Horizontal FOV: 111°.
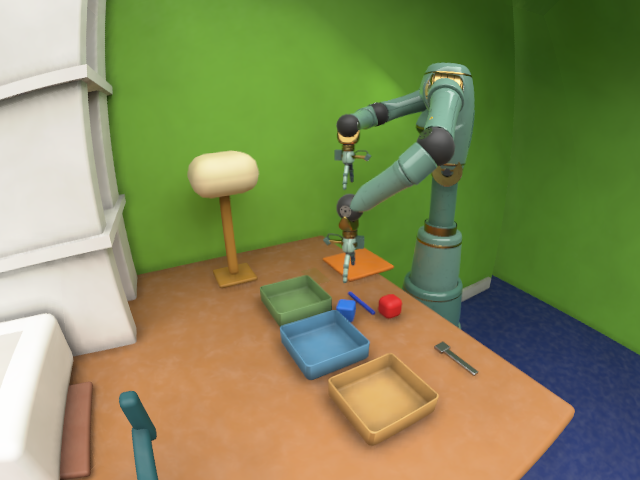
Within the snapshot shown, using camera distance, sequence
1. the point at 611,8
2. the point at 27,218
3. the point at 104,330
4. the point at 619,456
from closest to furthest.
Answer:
the point at 27,218 < the point at 104,330 < the point at 619,456 < the point at 611,8

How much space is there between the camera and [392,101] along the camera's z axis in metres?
1.076

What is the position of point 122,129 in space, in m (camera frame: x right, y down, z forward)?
(-0.702, -0.393, 0.990)

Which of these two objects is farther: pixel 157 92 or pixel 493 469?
pixel 157 92

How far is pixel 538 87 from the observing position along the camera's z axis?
1.856 m

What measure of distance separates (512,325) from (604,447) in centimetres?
109.7

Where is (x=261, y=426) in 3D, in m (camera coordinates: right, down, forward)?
(-0.117, 0.374, 0.586)

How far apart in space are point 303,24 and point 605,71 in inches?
75.27

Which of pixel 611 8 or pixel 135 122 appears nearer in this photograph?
pixel 135 122

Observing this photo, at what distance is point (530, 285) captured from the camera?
7.492 ft

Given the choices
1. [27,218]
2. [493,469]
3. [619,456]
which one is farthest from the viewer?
[619,456]

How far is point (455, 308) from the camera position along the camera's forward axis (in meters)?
1.150

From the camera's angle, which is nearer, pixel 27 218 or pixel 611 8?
pixel 27 218

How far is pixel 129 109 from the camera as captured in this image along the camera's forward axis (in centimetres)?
97.8

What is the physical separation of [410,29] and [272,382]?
1630 millimetres

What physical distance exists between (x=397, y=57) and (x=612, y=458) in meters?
2.227

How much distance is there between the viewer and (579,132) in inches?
65.85

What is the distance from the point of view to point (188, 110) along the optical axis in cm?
108.3

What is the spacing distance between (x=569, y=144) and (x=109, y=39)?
2.624m

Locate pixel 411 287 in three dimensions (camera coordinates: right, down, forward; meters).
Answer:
(0.336, 0.174, 1.177)

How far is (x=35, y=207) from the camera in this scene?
575 millimetres

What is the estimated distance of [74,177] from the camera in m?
0.608

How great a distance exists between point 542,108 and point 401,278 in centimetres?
162.3
